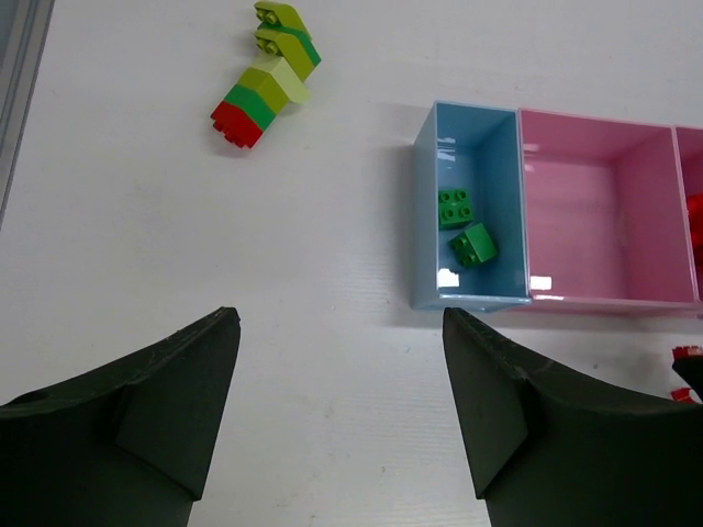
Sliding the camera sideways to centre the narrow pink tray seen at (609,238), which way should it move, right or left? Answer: Right.
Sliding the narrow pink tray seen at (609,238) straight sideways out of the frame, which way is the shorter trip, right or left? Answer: Right.
